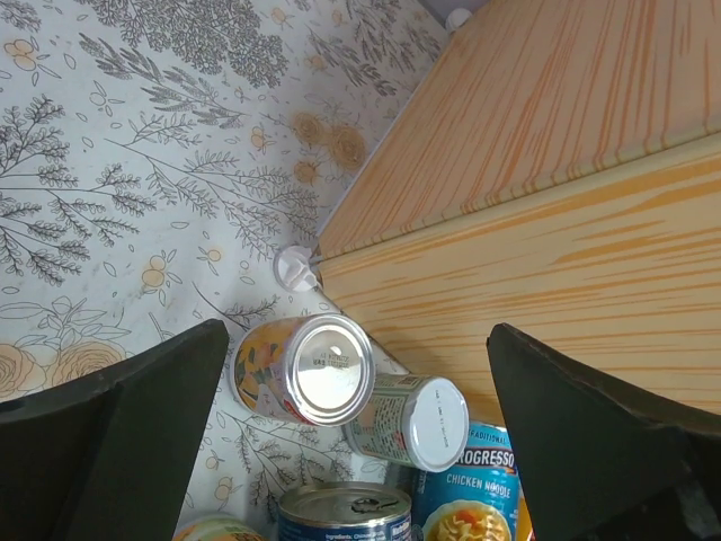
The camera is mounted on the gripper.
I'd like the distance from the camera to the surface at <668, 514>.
0.063 metres

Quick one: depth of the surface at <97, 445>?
0.081 metres

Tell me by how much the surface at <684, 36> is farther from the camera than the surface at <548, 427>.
0.085 metres

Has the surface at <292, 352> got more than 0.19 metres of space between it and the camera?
Yes

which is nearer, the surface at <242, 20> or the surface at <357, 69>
The surface at <242, 20>

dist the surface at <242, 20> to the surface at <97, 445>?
0.350 metres

